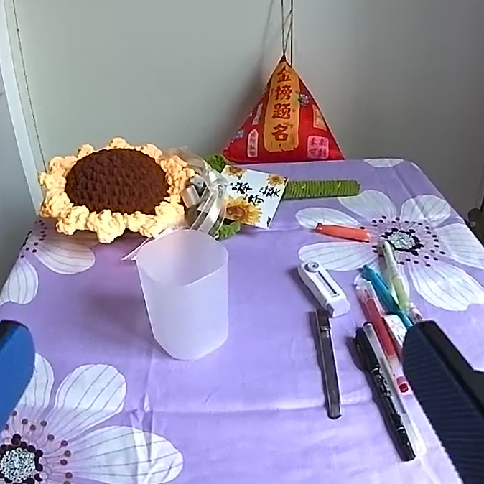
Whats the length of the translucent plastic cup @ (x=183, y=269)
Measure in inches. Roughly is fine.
5
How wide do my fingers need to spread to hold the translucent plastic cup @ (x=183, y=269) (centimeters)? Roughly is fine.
7
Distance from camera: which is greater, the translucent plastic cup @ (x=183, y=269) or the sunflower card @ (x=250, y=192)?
sunflower card
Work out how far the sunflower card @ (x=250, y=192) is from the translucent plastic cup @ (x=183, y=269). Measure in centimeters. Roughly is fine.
22
